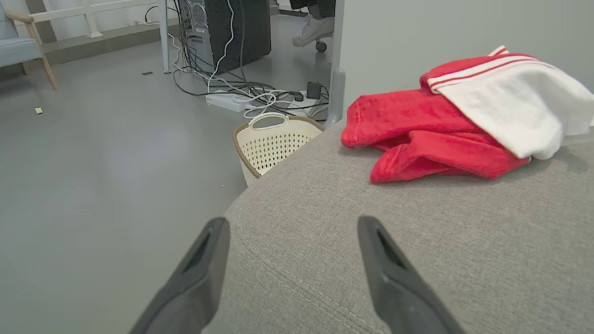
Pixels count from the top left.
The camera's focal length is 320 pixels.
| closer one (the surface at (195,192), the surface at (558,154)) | The surface at (558,154) |
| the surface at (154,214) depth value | 85 centimetres |
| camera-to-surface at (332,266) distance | 23 centimetres |
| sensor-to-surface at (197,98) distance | 143 centimetres |
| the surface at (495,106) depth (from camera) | 28 centimetres |
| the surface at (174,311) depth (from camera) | 7 centimetres |
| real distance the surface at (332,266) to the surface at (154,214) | 74 centimetres |
